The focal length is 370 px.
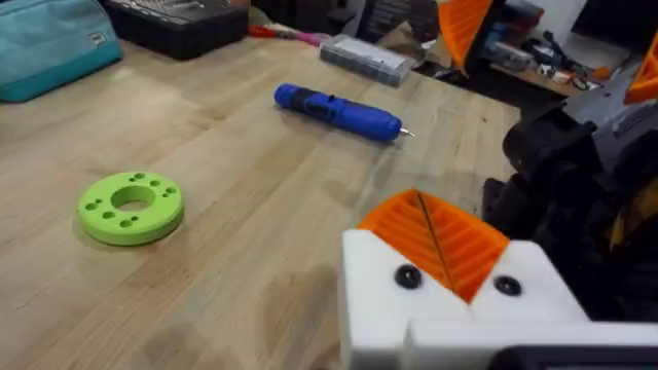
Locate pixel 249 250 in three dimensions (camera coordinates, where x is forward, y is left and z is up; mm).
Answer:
(362, 74, -59)

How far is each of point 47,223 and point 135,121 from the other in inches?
7.65

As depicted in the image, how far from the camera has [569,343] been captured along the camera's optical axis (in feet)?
0.283

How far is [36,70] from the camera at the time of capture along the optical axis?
477 millimetres

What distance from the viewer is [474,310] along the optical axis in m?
0.103

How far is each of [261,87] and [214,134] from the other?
18.2 centimetres

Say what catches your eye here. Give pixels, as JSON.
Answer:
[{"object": "green ring", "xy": [131, 207]}]

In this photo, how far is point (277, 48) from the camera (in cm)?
82.7

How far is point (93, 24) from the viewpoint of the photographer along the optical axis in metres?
0.569

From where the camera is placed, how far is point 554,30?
1.930 metres

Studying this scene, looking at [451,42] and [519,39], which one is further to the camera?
[519,39]

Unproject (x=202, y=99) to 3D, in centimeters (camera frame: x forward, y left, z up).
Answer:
(57.5, 19.0, 13.8)

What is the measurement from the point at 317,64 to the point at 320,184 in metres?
0.427

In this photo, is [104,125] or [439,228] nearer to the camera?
[439,228]

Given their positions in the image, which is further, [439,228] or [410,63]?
[410,63]

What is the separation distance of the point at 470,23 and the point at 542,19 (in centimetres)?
209.1

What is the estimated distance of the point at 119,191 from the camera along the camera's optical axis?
1.181 feet

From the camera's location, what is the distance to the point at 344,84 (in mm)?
744
